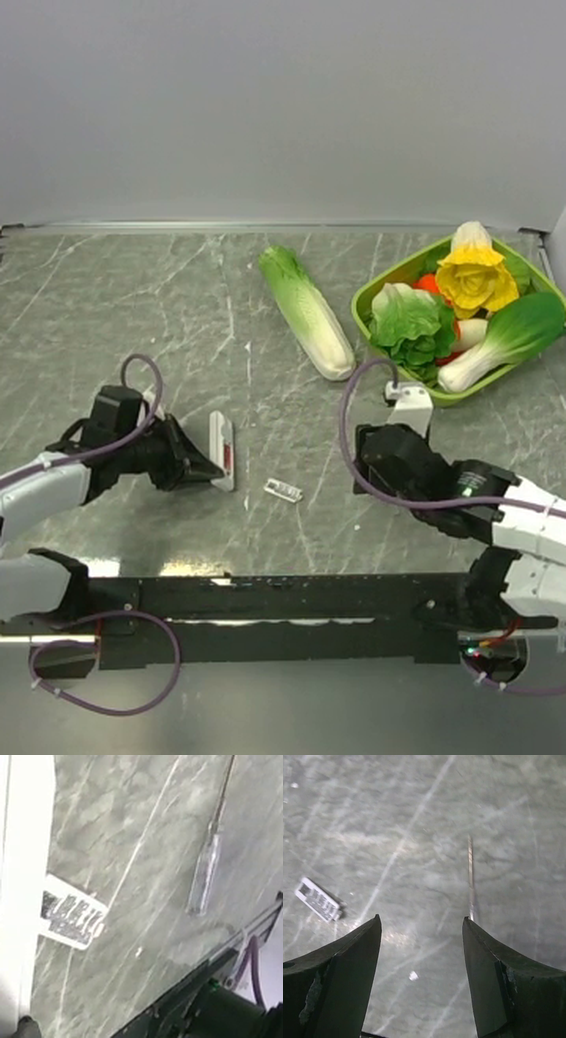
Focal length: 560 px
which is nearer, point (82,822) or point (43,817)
Point (43,817).
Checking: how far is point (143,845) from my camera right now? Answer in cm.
30.0 centimetres.
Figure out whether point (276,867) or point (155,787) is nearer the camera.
Point (155,787).
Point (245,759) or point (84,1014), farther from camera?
Point (245,759).
